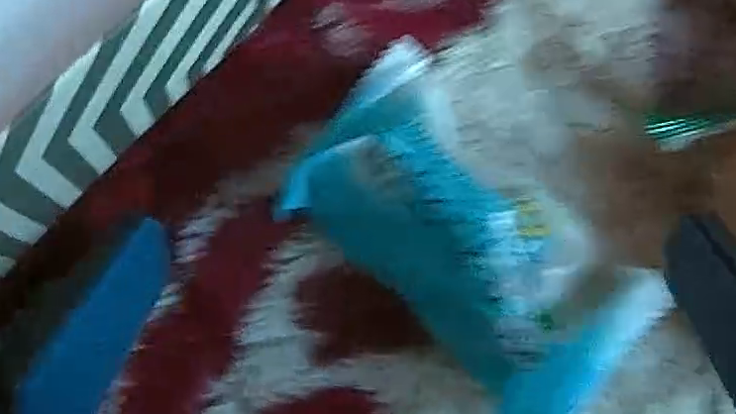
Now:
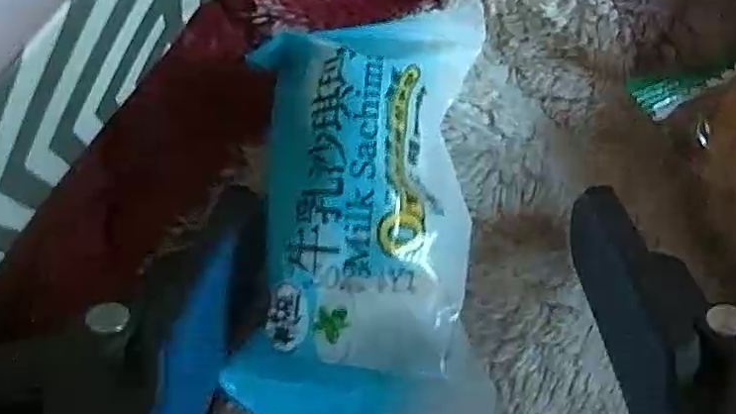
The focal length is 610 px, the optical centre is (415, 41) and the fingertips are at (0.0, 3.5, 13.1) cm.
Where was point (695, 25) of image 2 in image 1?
[720, 70]
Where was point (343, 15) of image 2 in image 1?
[394, 28]
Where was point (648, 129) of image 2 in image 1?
[665, 160]
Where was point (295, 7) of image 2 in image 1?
[352, 17]
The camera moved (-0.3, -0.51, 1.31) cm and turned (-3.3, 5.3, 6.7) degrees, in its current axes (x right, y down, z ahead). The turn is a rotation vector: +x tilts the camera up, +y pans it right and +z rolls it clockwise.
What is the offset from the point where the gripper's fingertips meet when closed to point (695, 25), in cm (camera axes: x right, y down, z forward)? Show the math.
Match in image 1: (720, 70)
Lens distortion: too large to triangulate
Depth ≈ 14.2 cm
Right of the camera ≈ 7.0 cm
Down from the camera ≈ -0.4 cm
Offset = (right, down, depth) - fingertips = (7.0, -0.4, 14.2) - (0.0, 3.5, 13.1) = (7.0, -3.9, 1.1) cm
Between the fingers? no
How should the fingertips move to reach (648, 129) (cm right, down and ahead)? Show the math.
Match in image 1: (665, 160)
Lens distortion: too large to triangulate
Depth ≈ 13.7 cm
Right of the camera ≈ 5.5 cm
Down from the camera ≈ 2.1 cm
Offset = (right, down, depth) - fingertips = (5.5, 2.1, 13.7) - (0.0, 3.5, 13.1) = (5.5, -1.4, 0.6) cm
Between the fingers? no
